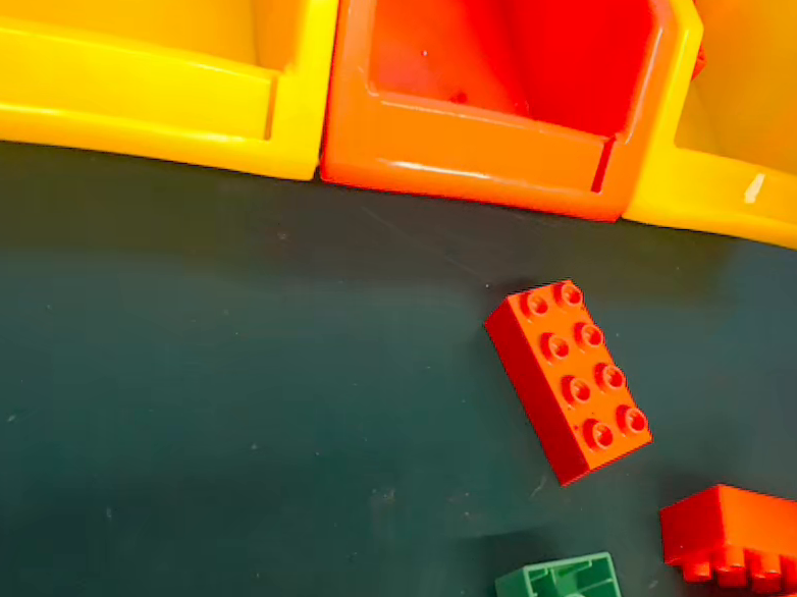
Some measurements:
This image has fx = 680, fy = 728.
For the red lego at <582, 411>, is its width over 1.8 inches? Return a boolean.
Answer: false
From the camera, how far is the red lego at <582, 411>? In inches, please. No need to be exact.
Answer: 9 inches
